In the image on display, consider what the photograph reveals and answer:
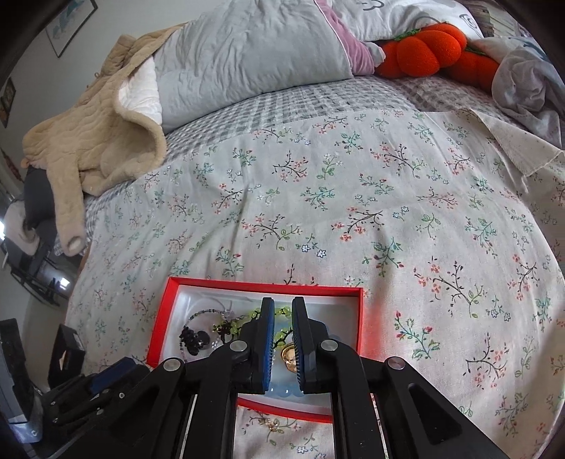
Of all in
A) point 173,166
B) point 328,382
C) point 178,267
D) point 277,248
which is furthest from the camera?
point 173,166

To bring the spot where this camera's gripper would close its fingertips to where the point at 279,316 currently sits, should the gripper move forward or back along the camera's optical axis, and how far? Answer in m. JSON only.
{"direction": "forward", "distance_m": 0.026}

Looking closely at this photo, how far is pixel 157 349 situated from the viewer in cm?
16.7

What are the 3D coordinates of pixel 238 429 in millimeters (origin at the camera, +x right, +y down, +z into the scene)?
(-42, 169, 148)

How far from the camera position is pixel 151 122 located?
37.4 cm

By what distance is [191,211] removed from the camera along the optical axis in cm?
36.2

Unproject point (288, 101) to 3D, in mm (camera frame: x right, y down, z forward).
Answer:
(12, -343, 425)

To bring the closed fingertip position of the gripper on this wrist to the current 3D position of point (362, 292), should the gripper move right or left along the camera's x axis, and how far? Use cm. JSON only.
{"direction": "right", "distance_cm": 5.1}

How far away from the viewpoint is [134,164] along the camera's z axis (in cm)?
41.5

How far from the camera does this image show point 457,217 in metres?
0.188

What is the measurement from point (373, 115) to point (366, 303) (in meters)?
0.299

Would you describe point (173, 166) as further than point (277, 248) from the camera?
Yes

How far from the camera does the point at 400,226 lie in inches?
8.21

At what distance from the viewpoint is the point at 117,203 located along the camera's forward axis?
0.443m

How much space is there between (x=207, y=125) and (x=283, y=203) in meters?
0.384

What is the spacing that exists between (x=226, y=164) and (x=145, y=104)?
0.388m

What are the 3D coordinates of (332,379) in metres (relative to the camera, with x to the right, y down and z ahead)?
(0.017, 0.045, 0.064)

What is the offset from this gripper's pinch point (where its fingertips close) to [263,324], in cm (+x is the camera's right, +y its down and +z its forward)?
(-1.0, -0.3, -3.7)

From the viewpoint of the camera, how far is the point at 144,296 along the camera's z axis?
0.274 m

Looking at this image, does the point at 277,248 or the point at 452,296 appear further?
the point at 277,248

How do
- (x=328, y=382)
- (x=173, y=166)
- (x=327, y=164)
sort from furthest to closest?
(x=173, y=166) → (x=327, y=164) → (x=328, y=382)

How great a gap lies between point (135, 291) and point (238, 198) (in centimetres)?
22.5

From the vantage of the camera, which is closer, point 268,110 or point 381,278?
point 381,278

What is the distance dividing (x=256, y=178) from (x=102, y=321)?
1.230 ft

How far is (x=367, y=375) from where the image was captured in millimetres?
65

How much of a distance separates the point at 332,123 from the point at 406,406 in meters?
0.361

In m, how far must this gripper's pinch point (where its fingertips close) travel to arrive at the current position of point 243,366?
0.061
